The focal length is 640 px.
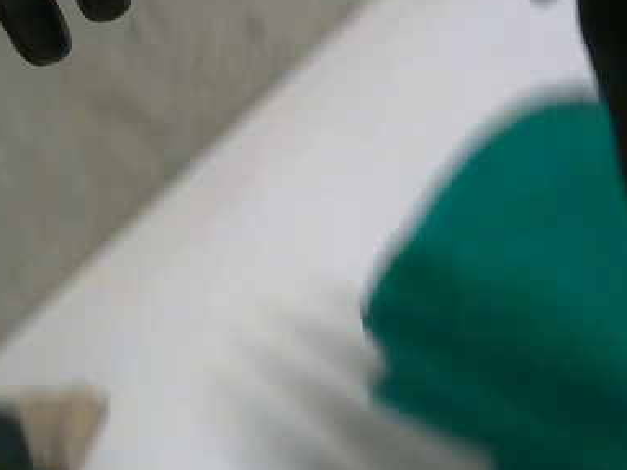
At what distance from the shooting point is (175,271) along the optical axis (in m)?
0.503

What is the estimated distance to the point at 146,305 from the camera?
0.486 m

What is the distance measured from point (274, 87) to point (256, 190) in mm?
247

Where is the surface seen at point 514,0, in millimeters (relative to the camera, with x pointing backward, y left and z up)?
(-506, -160, 187)

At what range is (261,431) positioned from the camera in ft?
1.002

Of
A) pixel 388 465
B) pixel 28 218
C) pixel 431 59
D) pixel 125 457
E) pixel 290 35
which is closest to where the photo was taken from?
pixel 388 465

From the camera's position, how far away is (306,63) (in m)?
0.741

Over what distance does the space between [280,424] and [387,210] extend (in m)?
0.145

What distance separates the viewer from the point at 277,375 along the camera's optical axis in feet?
1.080

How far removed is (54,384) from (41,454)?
11.3cm

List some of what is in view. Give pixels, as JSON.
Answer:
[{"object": "green towel", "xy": [622, 400]}]

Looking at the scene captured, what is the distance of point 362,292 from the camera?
1.111 ft

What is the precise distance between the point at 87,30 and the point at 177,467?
1.529ft

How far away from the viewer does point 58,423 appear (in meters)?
0.392

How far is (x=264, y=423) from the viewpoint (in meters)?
0.308

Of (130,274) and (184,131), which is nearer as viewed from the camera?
(130,274)

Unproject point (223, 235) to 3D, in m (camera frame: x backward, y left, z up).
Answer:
(-0.500, 0.070, 0.000)

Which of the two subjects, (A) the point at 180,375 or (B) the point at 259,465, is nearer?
(B) the point at 259,465
